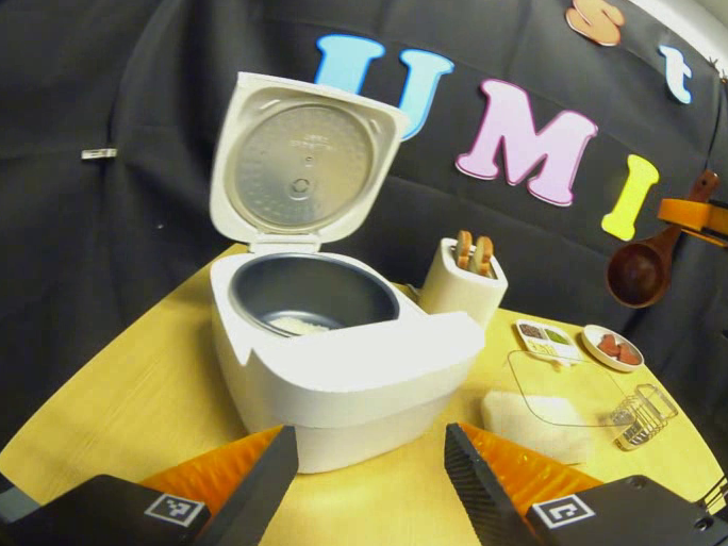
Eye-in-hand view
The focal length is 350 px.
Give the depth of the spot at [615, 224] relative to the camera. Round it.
31 inches.

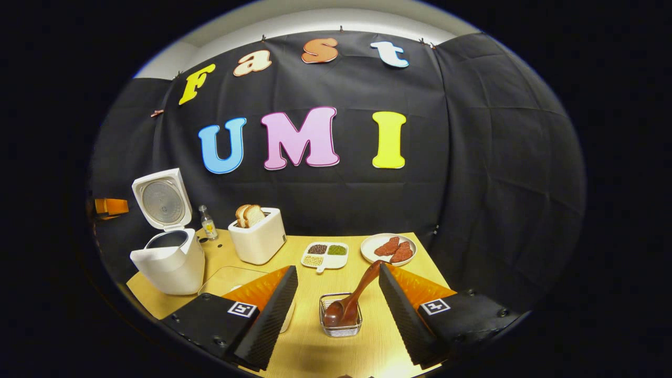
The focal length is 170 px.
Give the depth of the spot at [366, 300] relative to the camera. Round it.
13 inches.

